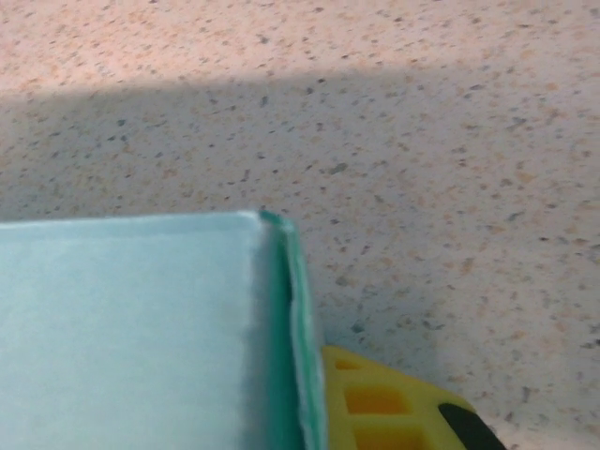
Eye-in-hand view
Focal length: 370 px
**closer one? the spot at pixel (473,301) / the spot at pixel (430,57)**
spot at pixel (473,301)

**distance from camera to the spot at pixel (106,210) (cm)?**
16.5

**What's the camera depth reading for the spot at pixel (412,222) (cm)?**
13.4

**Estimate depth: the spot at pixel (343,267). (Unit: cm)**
13.6

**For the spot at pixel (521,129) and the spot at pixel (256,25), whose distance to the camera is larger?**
spot at pixel (256,25)

